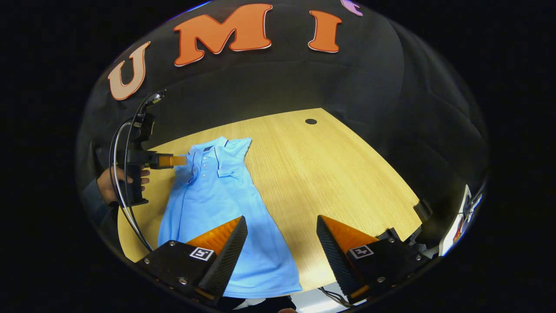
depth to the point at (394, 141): 597 mm
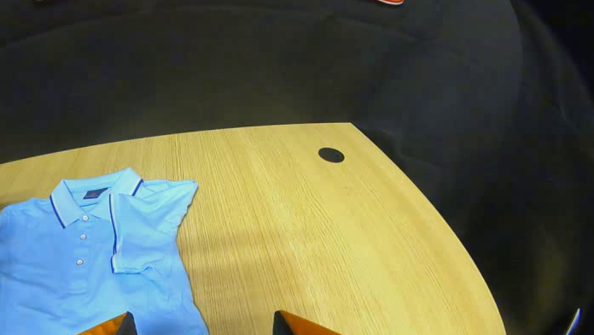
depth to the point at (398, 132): 667 mm
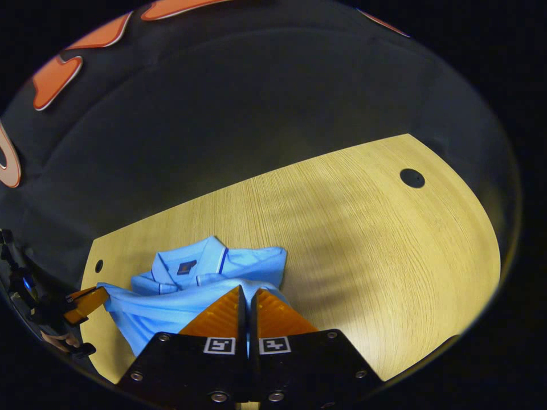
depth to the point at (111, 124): 163 mm
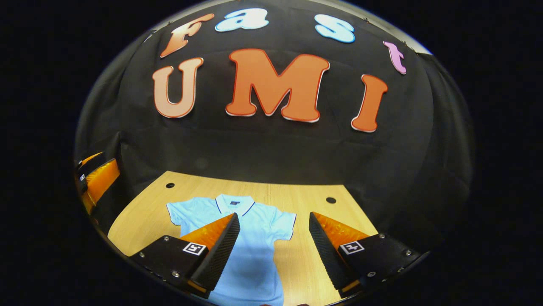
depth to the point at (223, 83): 418 mm
